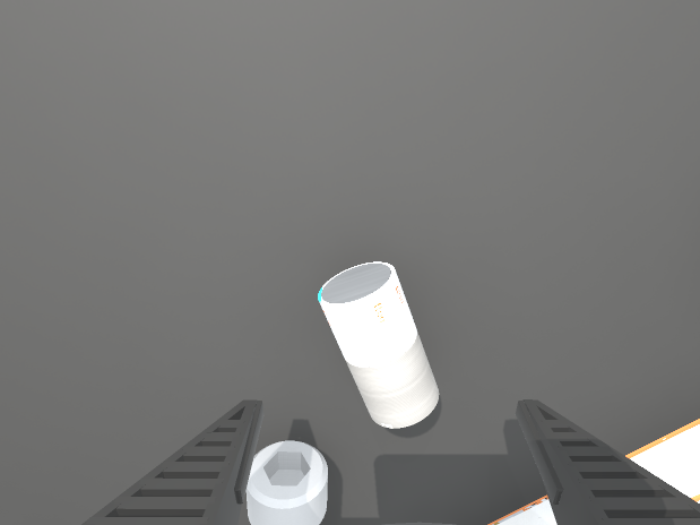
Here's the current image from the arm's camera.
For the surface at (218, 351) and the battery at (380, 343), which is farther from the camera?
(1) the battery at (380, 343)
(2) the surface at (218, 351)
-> (2)
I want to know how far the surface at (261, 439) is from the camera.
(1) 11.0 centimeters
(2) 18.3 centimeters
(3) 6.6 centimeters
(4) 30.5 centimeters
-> (2)
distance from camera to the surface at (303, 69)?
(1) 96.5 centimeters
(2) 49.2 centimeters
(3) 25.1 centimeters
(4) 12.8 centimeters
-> (4)
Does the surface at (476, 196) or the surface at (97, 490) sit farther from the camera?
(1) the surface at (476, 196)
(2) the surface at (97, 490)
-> (2)
